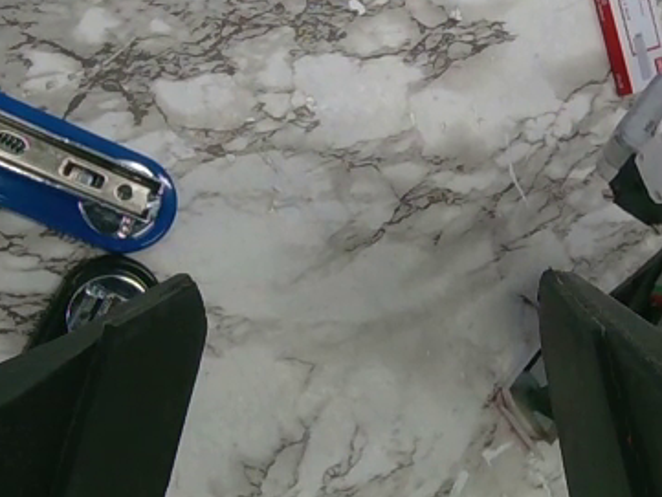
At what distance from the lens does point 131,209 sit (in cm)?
25.2

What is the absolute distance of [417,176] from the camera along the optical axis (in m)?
0.331

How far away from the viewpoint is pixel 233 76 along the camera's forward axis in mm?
292

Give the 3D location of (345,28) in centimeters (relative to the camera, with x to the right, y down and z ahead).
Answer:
(0.7, -9.7, 31.4)

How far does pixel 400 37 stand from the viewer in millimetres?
326

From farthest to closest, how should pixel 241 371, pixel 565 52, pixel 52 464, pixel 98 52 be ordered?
pixel 565 52
pixel 241 371
pixel 98 52
pixel 52 464

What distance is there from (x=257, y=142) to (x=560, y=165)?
6.66 inches

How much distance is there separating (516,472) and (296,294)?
0.152m

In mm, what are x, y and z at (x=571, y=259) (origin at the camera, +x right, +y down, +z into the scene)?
(129, 6, 376)

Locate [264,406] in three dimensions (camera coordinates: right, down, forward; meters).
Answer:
(-0.026, 0.063, 0.301)

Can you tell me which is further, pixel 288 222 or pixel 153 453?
pixel 288 222

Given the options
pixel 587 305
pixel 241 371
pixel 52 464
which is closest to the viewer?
pixel 52 464

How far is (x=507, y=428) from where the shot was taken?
357mm

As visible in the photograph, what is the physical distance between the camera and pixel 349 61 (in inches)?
12.39

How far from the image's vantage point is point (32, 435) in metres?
0.085

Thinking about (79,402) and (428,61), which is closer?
(79,402)

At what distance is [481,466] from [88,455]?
28.3 centimetres

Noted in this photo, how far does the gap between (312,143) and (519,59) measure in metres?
0.128

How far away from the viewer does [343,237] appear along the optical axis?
315 millimetres

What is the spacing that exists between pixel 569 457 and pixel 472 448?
0.233 meters

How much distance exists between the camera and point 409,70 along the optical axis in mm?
329

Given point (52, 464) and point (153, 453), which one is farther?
point (153, 453)

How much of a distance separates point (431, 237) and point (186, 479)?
0.480 feet
